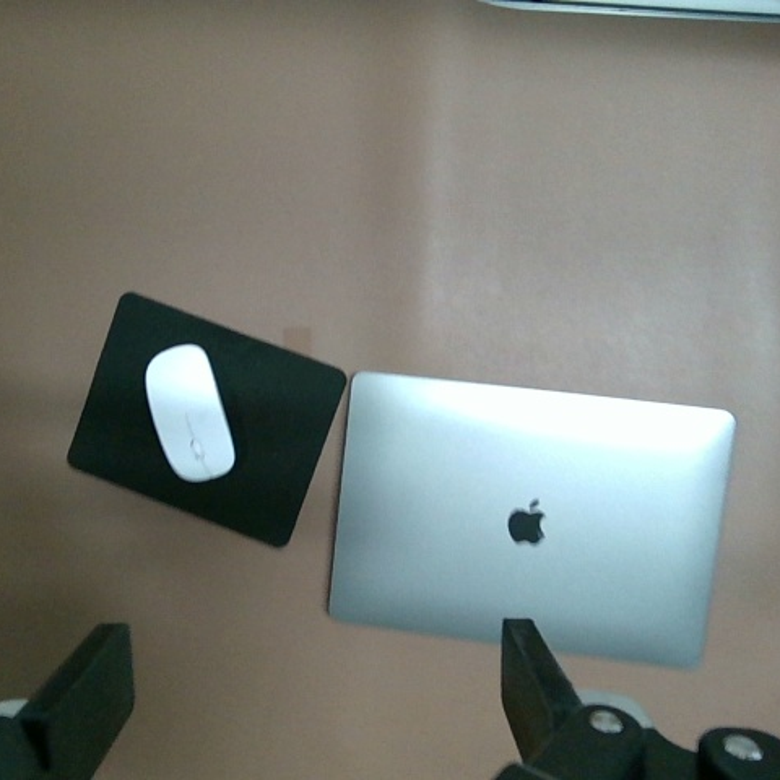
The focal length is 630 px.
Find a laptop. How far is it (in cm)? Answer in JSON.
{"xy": [566, 511], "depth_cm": 50.7}
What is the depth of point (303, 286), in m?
0.52
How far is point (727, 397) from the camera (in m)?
0.49
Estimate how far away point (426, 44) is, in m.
0.50
